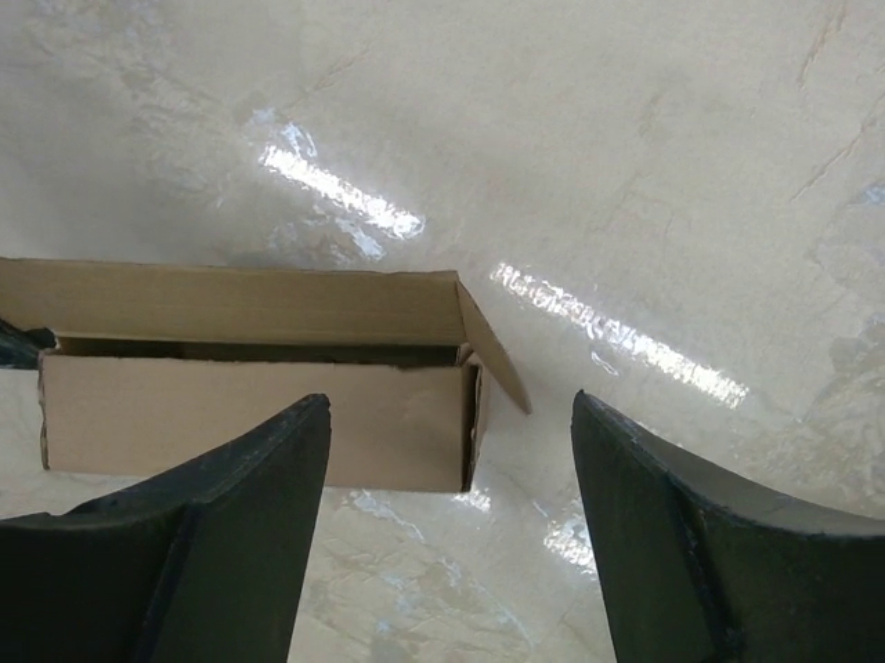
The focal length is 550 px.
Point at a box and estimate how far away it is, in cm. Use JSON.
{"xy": [170, 359], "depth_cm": 21.2}
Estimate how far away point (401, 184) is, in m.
0.30
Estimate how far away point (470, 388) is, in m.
0.20
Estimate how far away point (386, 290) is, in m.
0.18
